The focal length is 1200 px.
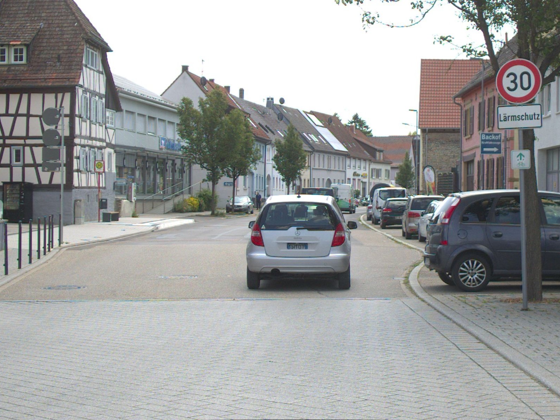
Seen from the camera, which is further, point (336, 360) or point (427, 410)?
point (336, 360)

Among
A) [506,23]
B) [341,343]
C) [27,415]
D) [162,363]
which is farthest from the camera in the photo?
[506,23]

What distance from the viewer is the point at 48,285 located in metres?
21.1

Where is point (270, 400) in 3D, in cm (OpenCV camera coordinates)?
(-8, 143, 910)

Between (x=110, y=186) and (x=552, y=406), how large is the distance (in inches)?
2034

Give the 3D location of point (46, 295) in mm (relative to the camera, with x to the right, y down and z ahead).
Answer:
(-3797, 1374, 19510)

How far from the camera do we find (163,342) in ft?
42.8

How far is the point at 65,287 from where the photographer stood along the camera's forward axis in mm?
20824

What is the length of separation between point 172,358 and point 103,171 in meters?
49.5

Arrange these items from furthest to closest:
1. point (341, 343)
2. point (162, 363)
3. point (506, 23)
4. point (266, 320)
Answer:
point (506, 23), point (266, 320), point (341, 343), point (162, 363)

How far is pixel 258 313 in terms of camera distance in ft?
53.9

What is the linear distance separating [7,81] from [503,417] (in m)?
51.2

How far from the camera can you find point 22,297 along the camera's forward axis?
62.1 feet

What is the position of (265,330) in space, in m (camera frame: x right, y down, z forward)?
(-0.18, 1.42, 14.25)

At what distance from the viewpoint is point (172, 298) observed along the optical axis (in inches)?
731

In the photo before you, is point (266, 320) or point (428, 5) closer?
point (266, 320)

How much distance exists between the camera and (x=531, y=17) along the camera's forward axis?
15903mm

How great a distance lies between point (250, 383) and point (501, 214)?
1004cm

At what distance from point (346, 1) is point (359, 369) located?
7771 mm

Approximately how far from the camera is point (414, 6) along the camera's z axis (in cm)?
1752

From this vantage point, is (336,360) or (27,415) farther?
(336,360)

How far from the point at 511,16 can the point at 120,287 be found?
801 cm

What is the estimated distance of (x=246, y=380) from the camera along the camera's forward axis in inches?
398
